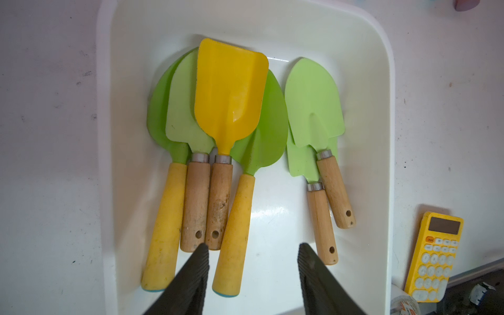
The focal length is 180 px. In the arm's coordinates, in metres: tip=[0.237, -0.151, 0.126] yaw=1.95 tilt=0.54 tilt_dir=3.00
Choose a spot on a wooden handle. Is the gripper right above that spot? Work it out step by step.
Wooden handle: at (219, 202)
Spot straight below the gripper: (228, 208)
Error right in the picture: about -0.008 m
Error up in the picture: about 0.006 m
Picture right, in the arm's axes = (cos(yaw), sin(yaw)) = (cos(1.95), sin(1.95)) = (-0.370, 0.929)
Picture up, in the arm's axes = (-sin(yaw), cos(yaw)) = (-0.929, -0.370)
Move = error right * picture right + error up * picture up = -0.008 * (-0.370, 0.929) + 0.006 * (-0.929, -0.370) = (-0.003, -0.010) m
Target = tip + move = (0.237, -0.151) + (-0.003, -0.010) = (0.234, -0.161) m
Distance to move = sqrt((-0.003)^2 + (-0.010)^2) = 0.010 m
Lined up (within 0.02 m)? 0.010 < 0.02, so yes
